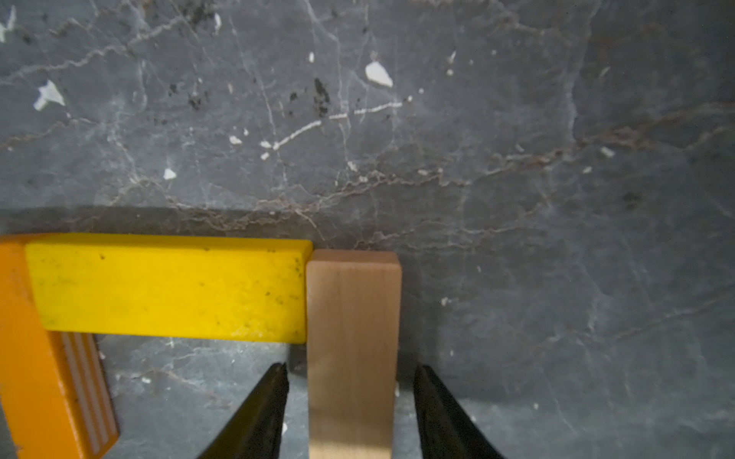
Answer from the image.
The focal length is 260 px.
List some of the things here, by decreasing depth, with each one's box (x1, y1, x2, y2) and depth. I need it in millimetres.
yellow wooden block: [25, 234, 312, 343]; 80 mm
brown wooden block: [306, 250, 402, 459]; 76 mm

